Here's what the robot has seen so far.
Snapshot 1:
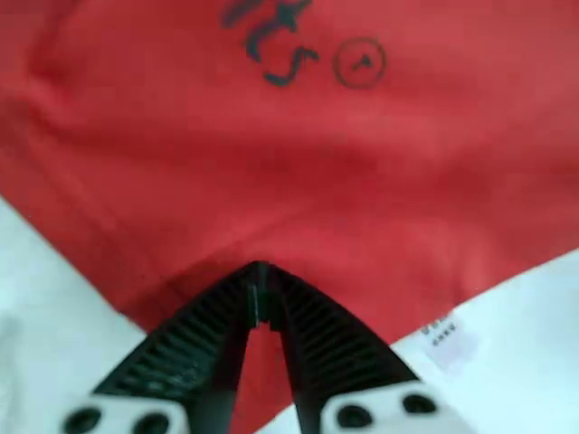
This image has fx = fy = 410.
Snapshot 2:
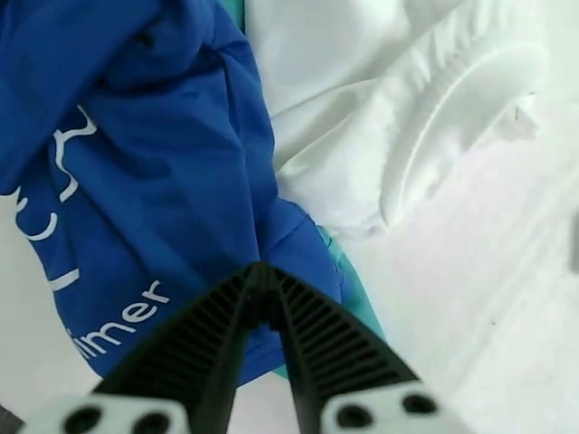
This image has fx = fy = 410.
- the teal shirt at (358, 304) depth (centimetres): 20
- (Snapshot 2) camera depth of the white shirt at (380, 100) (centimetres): 14
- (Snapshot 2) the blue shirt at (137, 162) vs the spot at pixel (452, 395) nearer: blue shirt at (137, 162)
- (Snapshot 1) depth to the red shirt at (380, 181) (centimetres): 13
